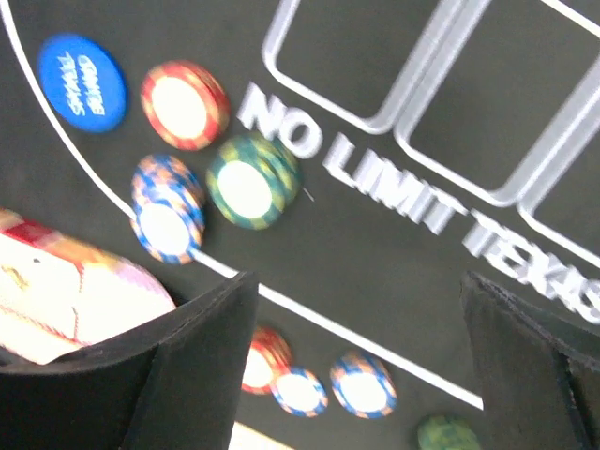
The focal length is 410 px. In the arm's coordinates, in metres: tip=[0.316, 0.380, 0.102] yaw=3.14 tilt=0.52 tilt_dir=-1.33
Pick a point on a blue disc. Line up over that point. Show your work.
Blue disc: at (82, 82)
Spot straight below the gripper: (380, 227)
Error right in the image ≈ -0.163 m
Error up in the image ≈ 0.081 m
Image right, in the arm's axes = (cos(yaw), sin(yaw)) = (cos(3.14), sin(3.14)) = (-1.000, 0.002)
Image up, in the arm's axes = (-sin(yaw), cos(yaw)) = (-0.002, -1.000)
Move = error right × image right + error up × image up = -0.163 × (-1.000, 0.002) + 0.081 × (-0.002, -1.000) = (0.163, -0.081) m
New position = tip + move = (0.316, 0.380) + (0.163, -0.081) = (0.479, 0.299) m
Length of the move = √(0.163² + (-0.081)²) = 0.182 m
Lined up already (within 0.02 m)? 0.182 ≥ 0.02, so no
